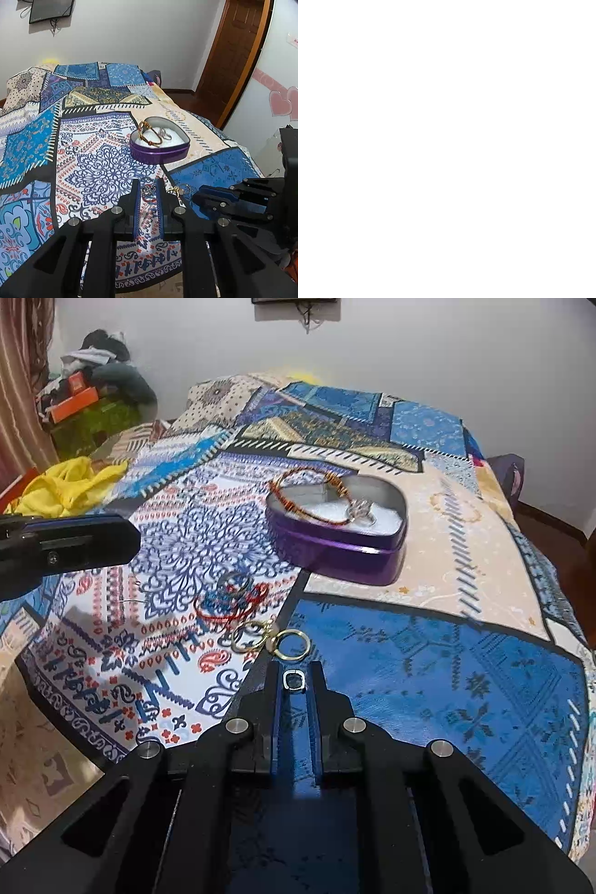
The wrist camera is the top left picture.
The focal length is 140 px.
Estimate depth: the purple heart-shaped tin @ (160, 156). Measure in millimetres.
221mm.
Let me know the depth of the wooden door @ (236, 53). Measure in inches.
49.6in.
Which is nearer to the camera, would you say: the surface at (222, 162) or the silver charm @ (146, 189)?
The silver charm @ (146, 189).
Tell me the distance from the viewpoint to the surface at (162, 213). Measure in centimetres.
7.7cm.
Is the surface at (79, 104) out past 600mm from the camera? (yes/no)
No.
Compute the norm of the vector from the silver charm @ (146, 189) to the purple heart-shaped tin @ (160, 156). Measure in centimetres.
5.8cm.
